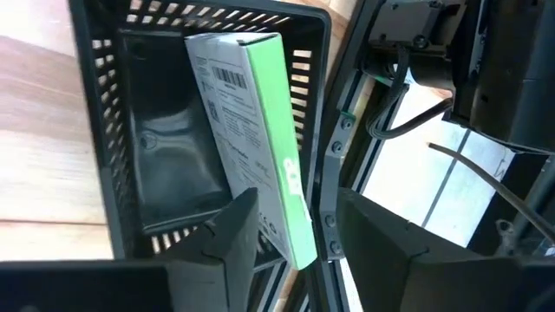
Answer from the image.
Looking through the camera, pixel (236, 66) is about 10.9 cm away.
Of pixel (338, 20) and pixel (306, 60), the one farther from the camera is pixel (338, 20).
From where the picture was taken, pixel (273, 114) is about 11.0 cm away.
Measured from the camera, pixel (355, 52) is 20.0 cm away.
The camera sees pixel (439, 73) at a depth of 17.1 cm.
